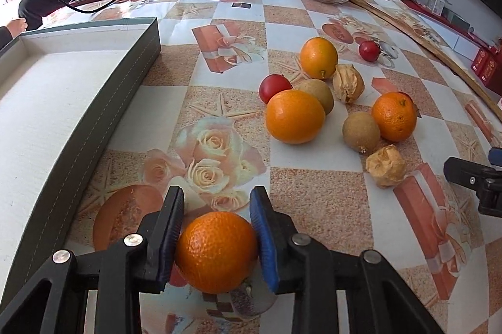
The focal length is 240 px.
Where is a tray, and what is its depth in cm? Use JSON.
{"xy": [12, 192], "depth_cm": 12.3}
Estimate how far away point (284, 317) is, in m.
0.087
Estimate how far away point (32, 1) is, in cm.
92.3
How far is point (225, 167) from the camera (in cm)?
14.2
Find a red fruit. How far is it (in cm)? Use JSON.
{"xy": [274, 83], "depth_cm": 16.2}
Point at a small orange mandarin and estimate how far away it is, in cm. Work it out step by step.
Location: (294, 115)
Edge pixels: (281, 141), (306, 92)
Size in the image = √((306 − 281)² + (141 − 92)²) = 55 px
True size ≈ 3.3 cm
Depth = focal length × true size / size in the image = 240 × 3.3 / 55 = 14.4 cm
